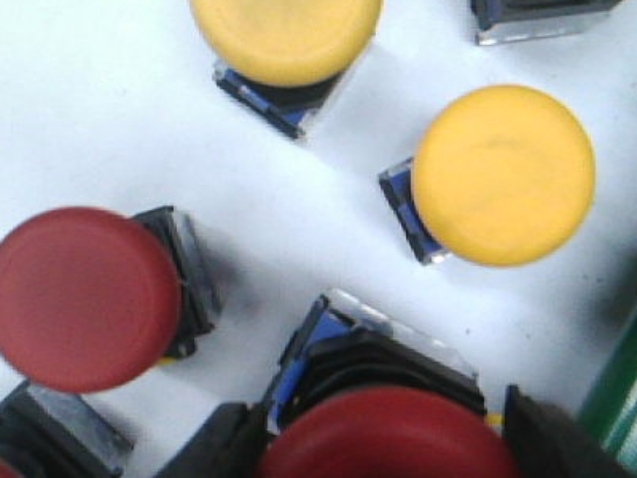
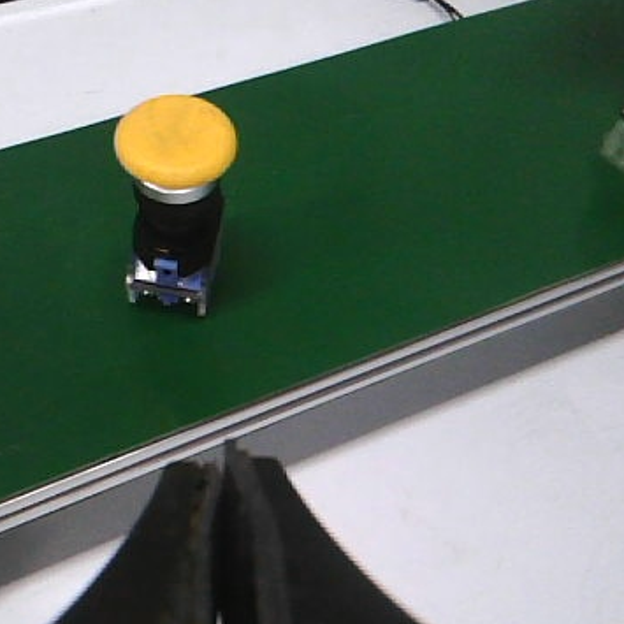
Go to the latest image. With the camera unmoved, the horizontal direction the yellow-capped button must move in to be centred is right.
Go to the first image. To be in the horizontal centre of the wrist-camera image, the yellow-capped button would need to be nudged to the left.
